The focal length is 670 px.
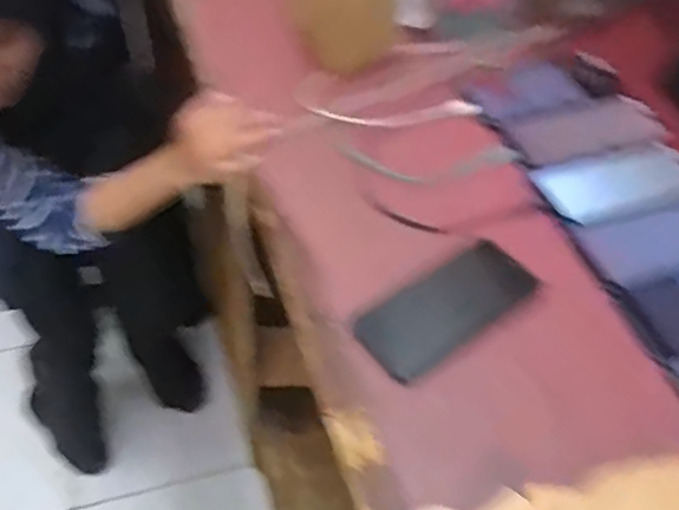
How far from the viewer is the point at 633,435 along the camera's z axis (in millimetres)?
488

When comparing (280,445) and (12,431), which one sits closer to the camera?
(280,445)

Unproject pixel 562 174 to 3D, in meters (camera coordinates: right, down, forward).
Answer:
(0.219, -0.078, 0.687)

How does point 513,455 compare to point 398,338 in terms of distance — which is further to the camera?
point 398,338

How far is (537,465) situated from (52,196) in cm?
63.1

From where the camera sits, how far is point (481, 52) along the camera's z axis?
0.802 metres

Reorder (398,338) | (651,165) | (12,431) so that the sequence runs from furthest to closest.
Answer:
(12,431) → (651,165) → (398,338)

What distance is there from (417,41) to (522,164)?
20.1 cm

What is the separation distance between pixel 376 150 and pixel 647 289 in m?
0.285

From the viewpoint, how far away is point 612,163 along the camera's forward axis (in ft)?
2.292

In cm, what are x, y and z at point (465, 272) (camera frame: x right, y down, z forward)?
(10.7, 1.6, 58.5)

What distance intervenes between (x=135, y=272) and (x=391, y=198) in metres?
0.808

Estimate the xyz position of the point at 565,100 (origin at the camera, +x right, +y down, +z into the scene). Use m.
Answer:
(0.243, -0.165, 0.763)

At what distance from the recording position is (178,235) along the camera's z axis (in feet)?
4.345

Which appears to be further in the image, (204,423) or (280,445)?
(204,423)

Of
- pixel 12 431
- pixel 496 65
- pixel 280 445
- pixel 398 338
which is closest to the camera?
pixel 398 338

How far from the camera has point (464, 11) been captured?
2.717ft

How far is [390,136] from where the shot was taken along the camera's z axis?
0.709 meters

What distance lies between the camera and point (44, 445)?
1250 millimetres

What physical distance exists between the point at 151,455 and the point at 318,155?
2.833ft

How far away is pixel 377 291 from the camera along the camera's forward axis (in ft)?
1.927

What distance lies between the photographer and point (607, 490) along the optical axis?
0.458m

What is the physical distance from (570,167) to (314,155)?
256mm
